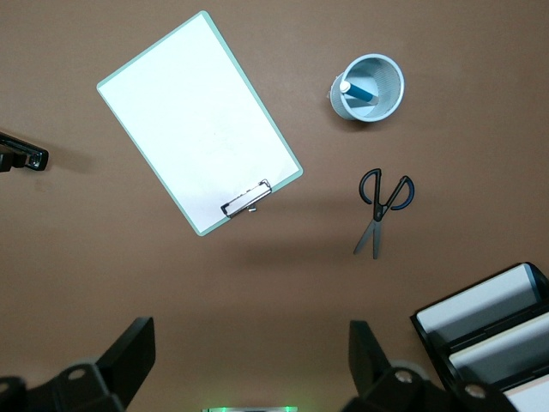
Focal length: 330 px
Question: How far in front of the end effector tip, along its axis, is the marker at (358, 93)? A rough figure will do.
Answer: ~13 in

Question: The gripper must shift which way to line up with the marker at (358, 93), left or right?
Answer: right

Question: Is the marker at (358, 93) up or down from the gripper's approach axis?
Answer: up

